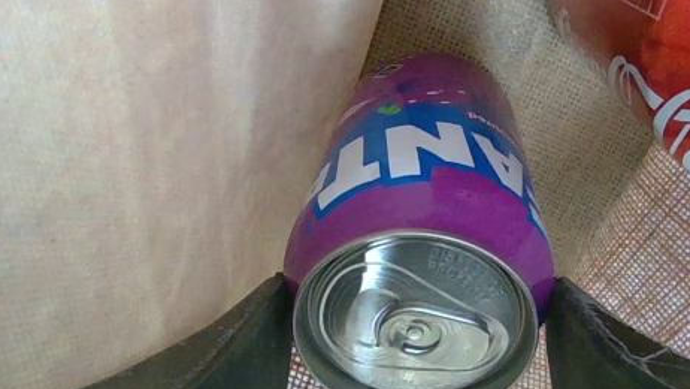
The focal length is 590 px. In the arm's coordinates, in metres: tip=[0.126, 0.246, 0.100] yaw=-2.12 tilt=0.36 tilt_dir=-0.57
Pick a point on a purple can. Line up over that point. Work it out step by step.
Purple can: pixel (420, 258)
Where the gripper would land: (419, 295)
Gap right in the picture ≈ 0.000 m
Gap up in the picture ≈ 0.026 m
Picture right, in the arm's axes = (cos(yaw), sin(yaw)) = (cos(-2.12), sin(-2.12)) = (-0.522, -0.853)
Picture up, in the arm's axes = (-sin(yaw), cos(yaw)) = (0.853, -0.522)
Move = gap right × picture right + gap up × picture up = 0.000 × (-0.522, -0.853) + 0.026 × (0.853, -0.522) = (0.022, -0.014) m
Goal = tip + move = (0.126, 0.246) + (0.022, -0.014) = (0.148, 0.232) m
Distance to move = √(0.022² + (-0.014)²) = 0.026 m
Lined up before moving (within 0.02 m)? 0.026 ≥ 0.02, so no
